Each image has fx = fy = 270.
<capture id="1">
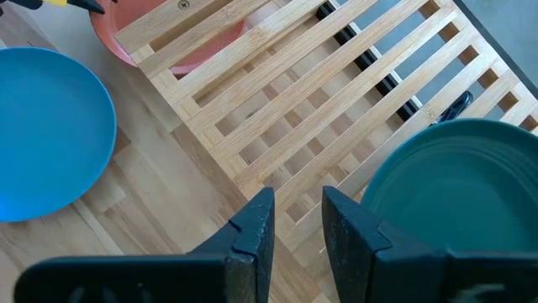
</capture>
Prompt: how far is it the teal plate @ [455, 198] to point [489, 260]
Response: 193 mm

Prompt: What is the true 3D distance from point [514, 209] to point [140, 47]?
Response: 299 mm

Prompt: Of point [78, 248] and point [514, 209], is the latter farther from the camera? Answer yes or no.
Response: no

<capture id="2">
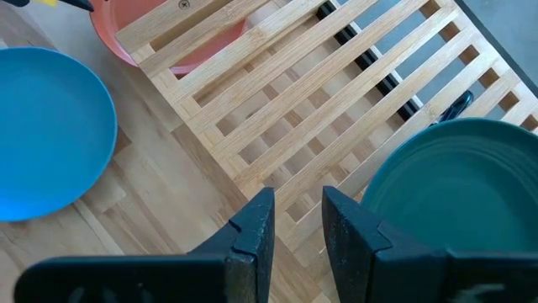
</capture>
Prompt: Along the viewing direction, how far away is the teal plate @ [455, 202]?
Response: 196 mm

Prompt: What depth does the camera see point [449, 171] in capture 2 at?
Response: 195 mm

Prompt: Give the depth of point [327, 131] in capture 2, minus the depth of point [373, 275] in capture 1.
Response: 326 mm

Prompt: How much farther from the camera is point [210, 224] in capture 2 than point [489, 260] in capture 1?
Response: 314 mm

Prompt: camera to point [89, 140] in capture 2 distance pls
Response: 336 mm

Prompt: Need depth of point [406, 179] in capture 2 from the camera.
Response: 191 mm

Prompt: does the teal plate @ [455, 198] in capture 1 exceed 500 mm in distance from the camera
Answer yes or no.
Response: no

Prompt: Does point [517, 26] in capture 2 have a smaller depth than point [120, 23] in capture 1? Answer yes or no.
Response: no

